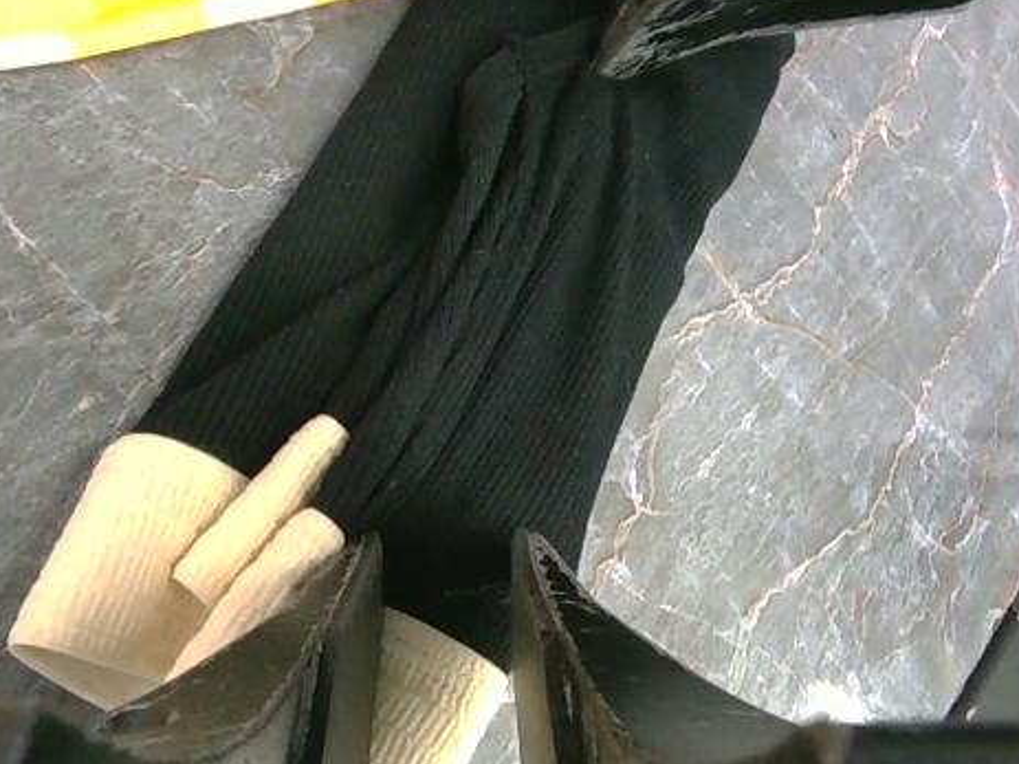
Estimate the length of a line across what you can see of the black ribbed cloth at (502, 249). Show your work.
Real size ≈ 8.1 cm
Opposite edges: (330, 138), (650, 345)
Size in pixels = sqrt((650 - 330)^2 + (345 - 138)^2) = 381 px
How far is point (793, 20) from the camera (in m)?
0.179
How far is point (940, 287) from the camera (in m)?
0.286
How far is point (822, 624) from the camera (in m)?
0.229
